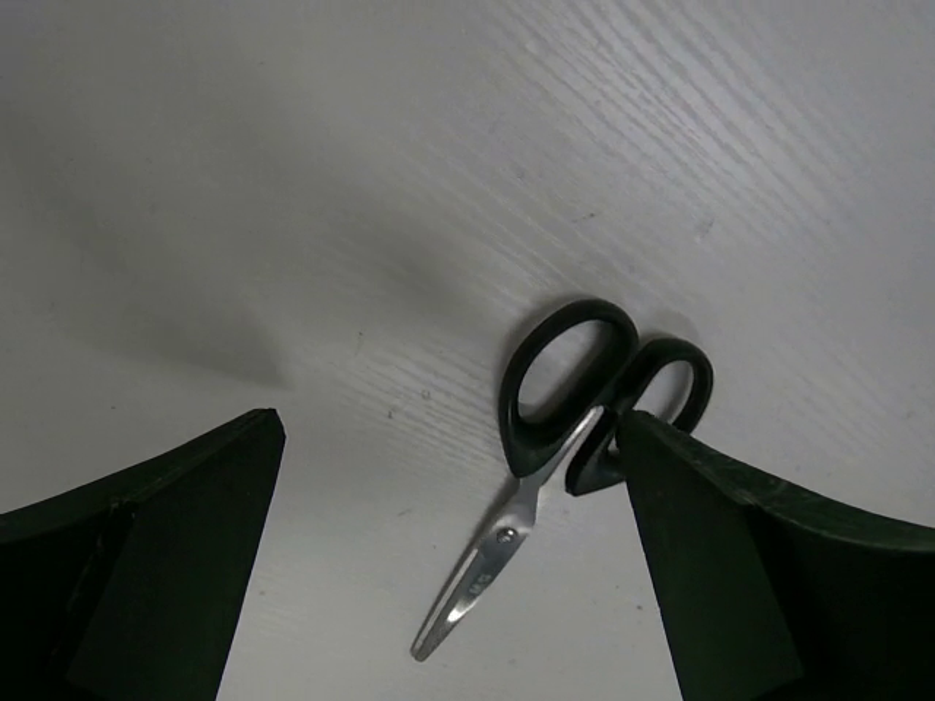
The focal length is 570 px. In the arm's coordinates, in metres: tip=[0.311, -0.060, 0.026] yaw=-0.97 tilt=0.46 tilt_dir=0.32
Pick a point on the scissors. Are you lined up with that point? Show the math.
Scissors: pixel (573, 437)
Spot straight below the gripper: (442, 387)
Offset right in the picture ≈ 0.040 m
Offset up in the picture ≈ -0.019 m
Picture right, in the arm's axes = (cos(yaw), sin(yaw)) = (cos(-0.97), sin(-0.97)) = (0.565, -0.825)
Picture up, in the arm's axes = (-sin(yaw), cos(yaw)) = (0.825, 0.565)
Move = offset right · picture right + offset up · picture up = 0.040 · (0.565, -0.825) + (-0.019) · (0.825, 0.565) = (0.007, -0.044) m
Goal = tip + move = (0.311, -0.060) + (0.007, -0.044) = (0.318, -0.104) m
Distance to move = √(0.007² + (-0.044)²) = 0.045 m
Lined up (within 0.02 m)? 0.045 ≥ 0.02, so no
